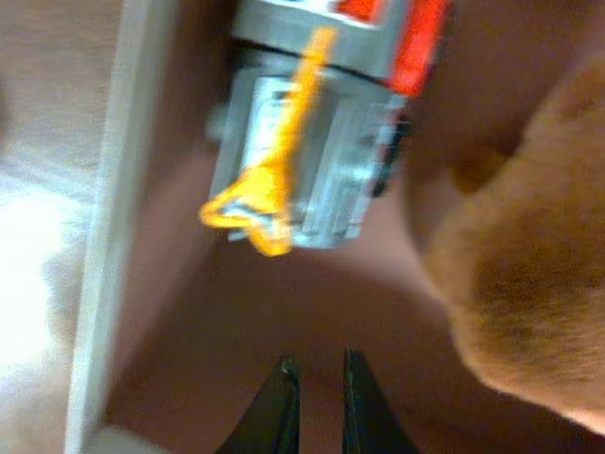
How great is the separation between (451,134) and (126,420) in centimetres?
16.3

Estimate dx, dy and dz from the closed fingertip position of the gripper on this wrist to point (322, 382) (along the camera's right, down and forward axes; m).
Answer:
(0.009, 0.046, 0.116)

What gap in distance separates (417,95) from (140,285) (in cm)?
13.0

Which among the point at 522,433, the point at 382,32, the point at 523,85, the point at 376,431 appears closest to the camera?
the point at 376,431

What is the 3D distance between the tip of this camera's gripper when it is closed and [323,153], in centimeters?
5.8

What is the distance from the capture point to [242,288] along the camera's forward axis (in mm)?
205

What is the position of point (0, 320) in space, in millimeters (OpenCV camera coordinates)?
(-183, 57, 248)

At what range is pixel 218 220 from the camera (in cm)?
11.3

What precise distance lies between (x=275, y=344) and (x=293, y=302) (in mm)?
27

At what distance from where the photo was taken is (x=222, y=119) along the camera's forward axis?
0.115 m

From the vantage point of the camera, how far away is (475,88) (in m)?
0.161

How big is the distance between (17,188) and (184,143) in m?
0.151

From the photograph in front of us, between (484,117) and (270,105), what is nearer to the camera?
(270,105)

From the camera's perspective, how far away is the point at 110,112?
0.656ft

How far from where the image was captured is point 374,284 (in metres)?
0.191

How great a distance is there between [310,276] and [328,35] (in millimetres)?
120

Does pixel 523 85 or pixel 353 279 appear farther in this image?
pixel 353 279

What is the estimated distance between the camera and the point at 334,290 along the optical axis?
196mm

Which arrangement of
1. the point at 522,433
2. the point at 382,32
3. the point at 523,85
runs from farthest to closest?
the point at 522,433, the point at 523,85, the point at 382,32

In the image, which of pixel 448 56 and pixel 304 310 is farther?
pixel 304 310

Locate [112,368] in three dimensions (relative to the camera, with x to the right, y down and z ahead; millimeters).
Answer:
(-68, 51, 148)

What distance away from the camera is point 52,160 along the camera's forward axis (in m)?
0.213

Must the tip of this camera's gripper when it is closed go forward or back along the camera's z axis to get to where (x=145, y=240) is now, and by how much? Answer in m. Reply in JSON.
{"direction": "forward", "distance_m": 0.042}

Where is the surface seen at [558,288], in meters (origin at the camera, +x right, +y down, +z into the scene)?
(0.072, 0.017, 0.113)

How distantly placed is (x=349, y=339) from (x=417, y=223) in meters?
0.067

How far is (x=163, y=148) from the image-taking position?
12.2 centimetres

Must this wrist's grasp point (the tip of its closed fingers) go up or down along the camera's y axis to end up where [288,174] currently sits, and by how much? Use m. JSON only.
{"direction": "up", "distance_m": 0.048}
